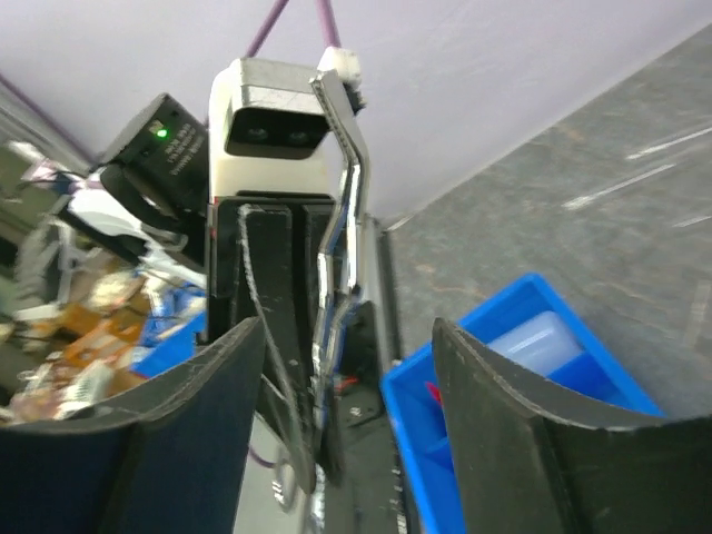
- In this image, which is closer: the point at x=426, y=22 or the point at x=377, y=172?
A) the point at x=426, y=22
B) the point at x=377, y=172
- A
- Give me the range from the camera to the point at x=660, y=251.
A) 6.4 centimeters
B) 43.8 centimeters
C) 12.1 centimeters
D) 23.1 centimeters
- B
- What depth would a depth sensor at the camera report for the point at x=417, y=128?
A) 72.8 centimeters
B) 116.0 centimeters
- A
- So which is further, the point at x=471, y=46 or the point at x=283, y=275?
A) the point at x=471, y=46
B) the point at x=283, y=275
- A
- How much is the distance from the point at x=471, y=46 to the point at x=417, y=128?
A) 14.6 centimeters
B) 25.2 centimeters
- A
- Camera distance of the point at x=293, y=200?
A) 20.8 centimeters
B) 13.8 centimeters
- A
